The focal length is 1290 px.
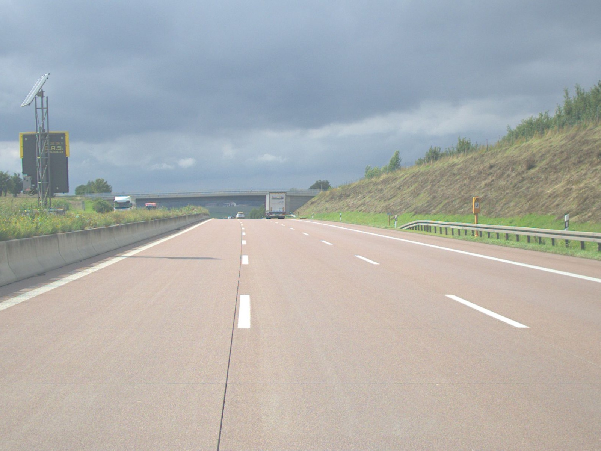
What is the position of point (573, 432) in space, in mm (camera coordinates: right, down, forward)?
(1848, 1388, 8719)

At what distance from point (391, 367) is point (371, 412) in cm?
261

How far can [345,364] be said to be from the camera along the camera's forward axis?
474 inches

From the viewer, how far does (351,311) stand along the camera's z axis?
1836 centimetres

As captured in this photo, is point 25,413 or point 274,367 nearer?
point 25,413

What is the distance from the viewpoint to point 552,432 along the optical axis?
8.67 meters

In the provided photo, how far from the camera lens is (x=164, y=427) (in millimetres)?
8734

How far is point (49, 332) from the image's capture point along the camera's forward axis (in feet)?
49.6

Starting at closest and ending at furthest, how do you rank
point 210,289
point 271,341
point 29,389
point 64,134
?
point 29,389 → point 271,341 → point 210,289 → point 64,134

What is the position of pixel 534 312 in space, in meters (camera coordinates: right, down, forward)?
(3.34, 1.24, 18.44)

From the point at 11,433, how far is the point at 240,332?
6927mm

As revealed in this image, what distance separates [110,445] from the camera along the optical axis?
26.4 ft

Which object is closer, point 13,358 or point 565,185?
point 13,358

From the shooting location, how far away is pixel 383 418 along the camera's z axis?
923 cm

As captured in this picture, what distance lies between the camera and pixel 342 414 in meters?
9.29

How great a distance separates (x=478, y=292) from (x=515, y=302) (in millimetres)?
2168

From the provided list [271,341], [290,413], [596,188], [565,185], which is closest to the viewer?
[290,413]

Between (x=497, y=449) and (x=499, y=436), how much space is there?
0.37 meters

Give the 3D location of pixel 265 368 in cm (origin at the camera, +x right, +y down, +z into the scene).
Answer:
(-33, 132, 1195)

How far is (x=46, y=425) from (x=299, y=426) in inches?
68.7

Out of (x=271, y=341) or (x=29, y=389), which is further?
(x=271, y=341)

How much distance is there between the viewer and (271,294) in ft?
70.8

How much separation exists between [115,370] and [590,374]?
433 centimetres
